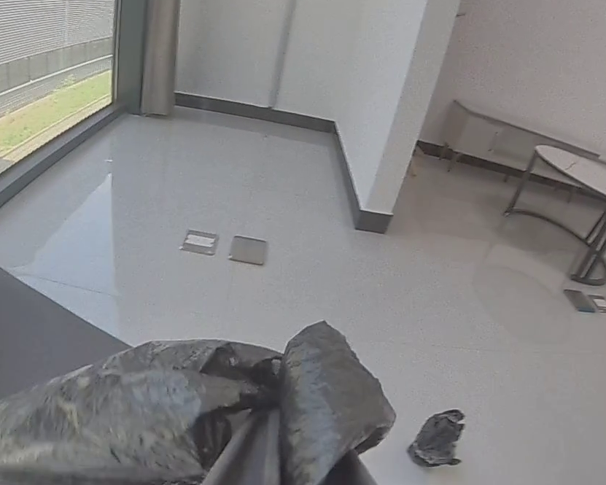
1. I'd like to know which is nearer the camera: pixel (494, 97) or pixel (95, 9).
That would be pixel (95, 9).
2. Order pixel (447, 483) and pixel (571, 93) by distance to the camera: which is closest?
Should be pixel (447, 483).
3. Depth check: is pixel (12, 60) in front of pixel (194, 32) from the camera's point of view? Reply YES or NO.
YES
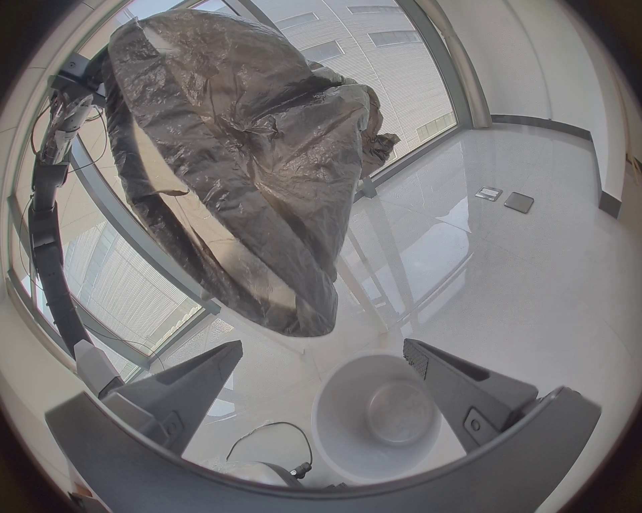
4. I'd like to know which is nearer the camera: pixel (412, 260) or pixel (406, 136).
That would be pixel (412, 260).
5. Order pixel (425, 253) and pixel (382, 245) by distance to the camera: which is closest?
Should be pixel (425, 253).
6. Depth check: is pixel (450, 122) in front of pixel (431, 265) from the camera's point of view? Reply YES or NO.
NO
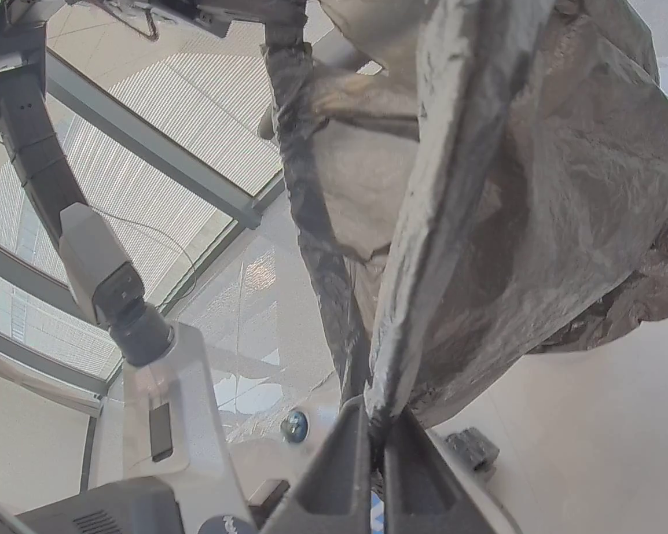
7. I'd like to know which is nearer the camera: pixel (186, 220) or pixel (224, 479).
That would be pixel (224, 479).
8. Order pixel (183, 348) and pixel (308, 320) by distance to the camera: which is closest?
Should be pixel (183, 348).
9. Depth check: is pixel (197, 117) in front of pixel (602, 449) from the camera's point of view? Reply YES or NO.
NO
